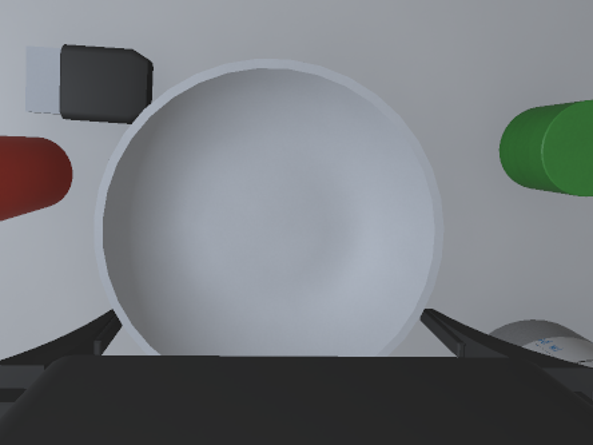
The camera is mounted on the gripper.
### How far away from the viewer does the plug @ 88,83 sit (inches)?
about 5.2 in

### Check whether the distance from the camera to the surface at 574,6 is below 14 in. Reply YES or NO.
YES

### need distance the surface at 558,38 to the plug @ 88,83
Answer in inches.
about 6.9 in

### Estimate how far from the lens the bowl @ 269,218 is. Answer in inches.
about 6.2 in

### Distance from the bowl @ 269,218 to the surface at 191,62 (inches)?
about 2.6 in

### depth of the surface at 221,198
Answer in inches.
about 6.0 in

